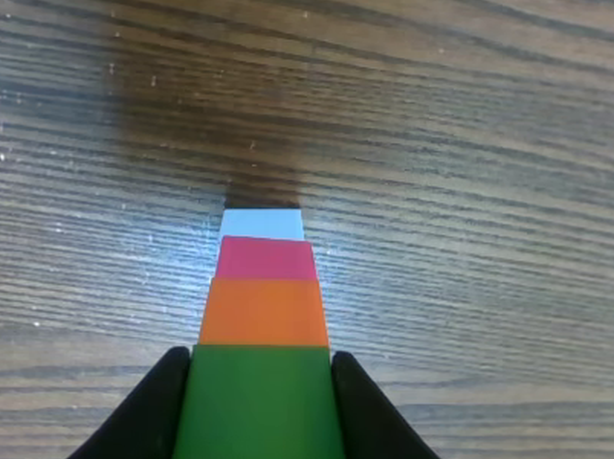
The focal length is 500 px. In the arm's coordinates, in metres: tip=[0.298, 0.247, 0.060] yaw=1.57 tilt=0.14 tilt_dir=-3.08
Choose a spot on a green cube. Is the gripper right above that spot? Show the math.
Green cube: pixel (258, 418)
Going straight down, the gripper lands at: (262, 232)
Gap right in the image ≈ 0.000 m
Gap up in the image ≈ 0.007 m (measured in the arm's xy plane; from this camera angle, the point appears below the landing spot)
Image right, in the arm's axes = (cos(yaw), sin(yaw)) = (cos(1.57), sin(1.57)) = (0.001, 1.000)
Image up, in the arm's axes = (-sin(yaw), cos(yaw)) = (-1.000, 0.001)
Move = gap right · image right + gap up · image up = 0.000 · (0.001, 1.000) + 0.007 · (-1.000, 0.001) = (-0.007, 0.000) m
New position = tip + move = (0.298, 0.247) + (-0.007, 0.000) = (0.291, 0.247) m
Length of the move = √((-0.007)² + 0.000²) = 0.007 m
Lined up (within 0.02 m)? 0.007 < 0.02, so yes
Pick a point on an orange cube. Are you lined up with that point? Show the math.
Orange cube: pixel (263, 311)
Going straight down, the gripper lands at: (262, 232)
Gap right in the image ≈ 0.001 m
Gap up in the image ≈ 0.009 m (measured in the arm's xy plane; from this camera angle, the point appears below the landing spot)
Image right, in the arm's axes = (cos(yaw), sin(yaw)) = (cos(1.57), sin(1.57)) = (0.001, 1.000)
Image up, in the arm's axes = (-sin(yaw), cos(yaw)) = (-1.000, 0.001)
Move = gap right · image right + gap up · image up = 0.001 · (0.001, 1.000) + 0.009 · (-1.000, 0.001) = (-0.009, 0.001) m
New position = tip + move = (0.298, 0.247) + (-0.009, 0.001) = (0.289, 0.248) m
Length of the move = √((-0.009)² + 0.001²) = 0.009 m
Lined up (within 0.02 m)? 0.009 < 0.02, so yes
